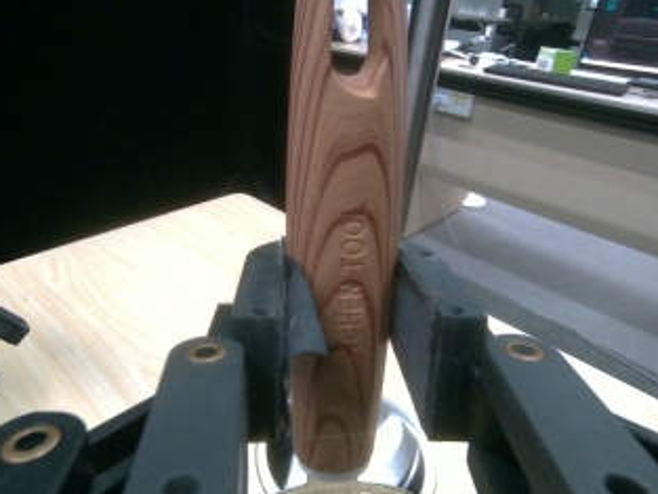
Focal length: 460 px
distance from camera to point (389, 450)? 0.385 meters
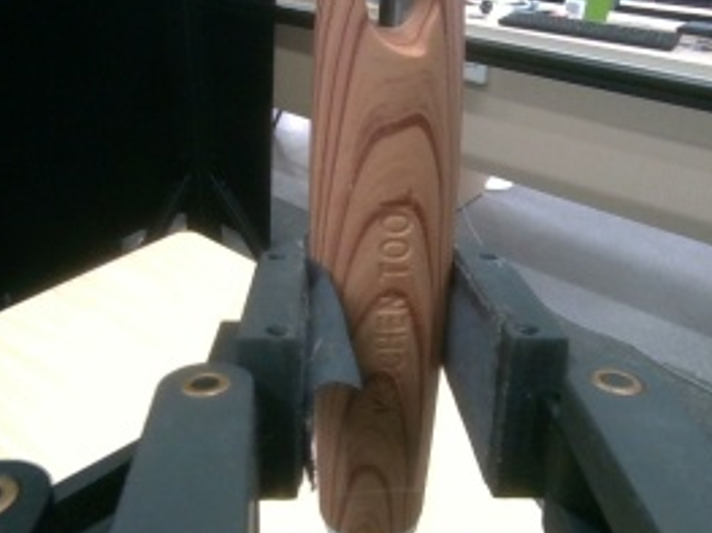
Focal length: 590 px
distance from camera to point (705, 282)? 1.832 meters
